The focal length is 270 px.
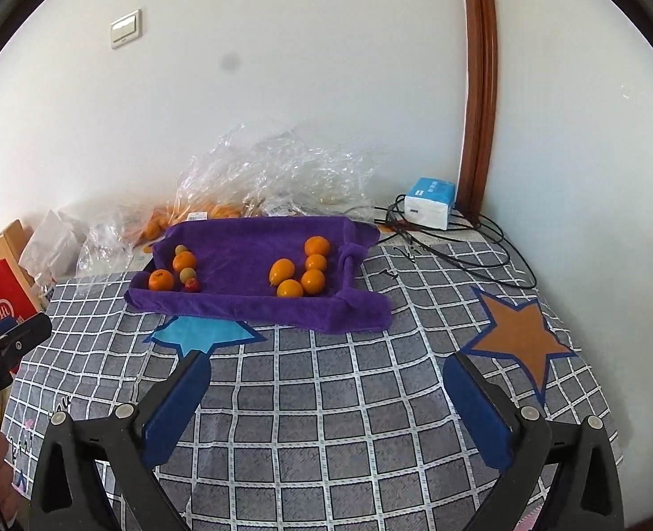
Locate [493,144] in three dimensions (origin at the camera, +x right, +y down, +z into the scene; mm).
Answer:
(388, -286, 510)

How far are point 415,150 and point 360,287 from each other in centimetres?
39.7

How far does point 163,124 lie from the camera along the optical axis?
0.482 metres

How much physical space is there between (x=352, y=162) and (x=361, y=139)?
12.8 centimetres

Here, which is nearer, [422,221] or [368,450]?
[368,450]

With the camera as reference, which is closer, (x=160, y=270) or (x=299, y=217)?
(x=160, y=270)

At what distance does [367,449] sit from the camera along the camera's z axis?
0.203 meters

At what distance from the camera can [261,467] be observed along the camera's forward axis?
0.622ft

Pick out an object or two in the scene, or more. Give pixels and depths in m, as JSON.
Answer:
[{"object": "small red fruit", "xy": [192, 285], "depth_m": 0.368}, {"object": "purple towel-lined tray", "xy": [251, 310], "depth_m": 0.324}, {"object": "blue-white box", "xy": [429, 203], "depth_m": 0.485}]

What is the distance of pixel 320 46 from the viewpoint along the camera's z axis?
0.434 metres

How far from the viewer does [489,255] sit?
43.4cm

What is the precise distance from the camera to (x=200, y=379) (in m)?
0.095

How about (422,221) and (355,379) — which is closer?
(355,379)

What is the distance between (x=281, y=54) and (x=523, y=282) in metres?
0.631

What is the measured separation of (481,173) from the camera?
0.567 metres

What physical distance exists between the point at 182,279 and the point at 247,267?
0.345ft

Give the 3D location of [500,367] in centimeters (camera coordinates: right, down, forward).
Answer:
(19.9, 11.4, 25.0)

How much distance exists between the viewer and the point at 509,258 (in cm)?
43.3
